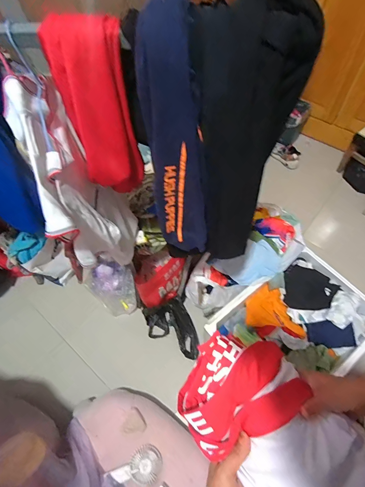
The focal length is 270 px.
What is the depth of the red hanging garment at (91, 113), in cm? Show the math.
Opposite edges: (77, 13), (106, 186)
Real size ≈ 33.5 cm
Size in pixels = √((106 - 77)² + (186 - 13)²) = 175 px
Depth = focal length × real size / size in pixels = 270 × 33.5 / 175 = 51.7 cm
